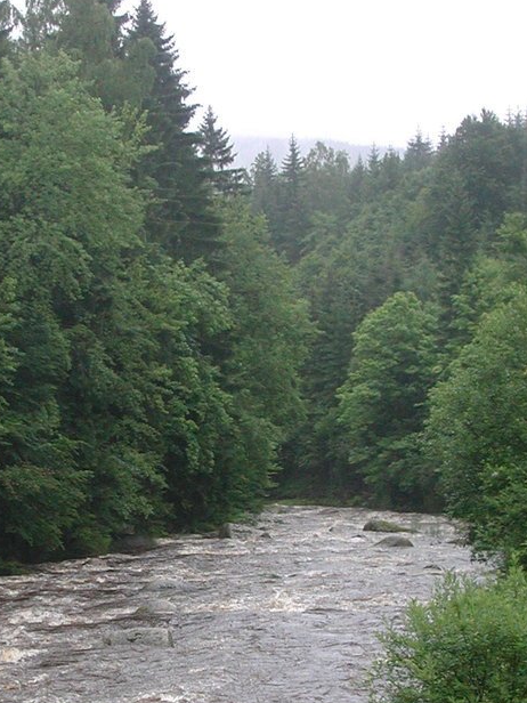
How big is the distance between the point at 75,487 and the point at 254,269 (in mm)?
23949

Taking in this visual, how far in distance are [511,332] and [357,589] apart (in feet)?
23.6

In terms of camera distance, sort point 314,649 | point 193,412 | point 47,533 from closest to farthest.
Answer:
point 314,649, point 47,533, point 193,412

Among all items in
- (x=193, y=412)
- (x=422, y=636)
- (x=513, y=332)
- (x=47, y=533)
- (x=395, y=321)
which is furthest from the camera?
(x=395, y=321)

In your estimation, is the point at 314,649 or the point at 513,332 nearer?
the point at 314,649

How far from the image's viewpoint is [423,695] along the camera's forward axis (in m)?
8.89

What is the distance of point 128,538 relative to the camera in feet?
138

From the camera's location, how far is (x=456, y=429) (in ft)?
96.0

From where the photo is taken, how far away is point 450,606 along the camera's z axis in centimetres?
930

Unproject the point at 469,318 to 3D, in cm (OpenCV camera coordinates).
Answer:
(1258, -187, 7491)

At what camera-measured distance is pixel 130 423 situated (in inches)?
1653

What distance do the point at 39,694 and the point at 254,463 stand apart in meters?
36.4

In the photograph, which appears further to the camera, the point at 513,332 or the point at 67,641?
the point at 513,332

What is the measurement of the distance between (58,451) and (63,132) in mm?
10183

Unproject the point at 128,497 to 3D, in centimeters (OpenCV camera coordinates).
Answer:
(-466, 501, 4040)

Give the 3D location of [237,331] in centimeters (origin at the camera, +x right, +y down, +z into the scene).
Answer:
(-123, -91, 5621)

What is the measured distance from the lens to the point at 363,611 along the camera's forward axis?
25457 mm

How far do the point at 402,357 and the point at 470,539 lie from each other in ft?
158

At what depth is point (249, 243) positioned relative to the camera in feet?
191

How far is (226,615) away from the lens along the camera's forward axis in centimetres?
2502

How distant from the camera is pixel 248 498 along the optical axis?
54.0 metres

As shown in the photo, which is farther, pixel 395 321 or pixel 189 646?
pixel 395 321

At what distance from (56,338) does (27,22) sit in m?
21.8
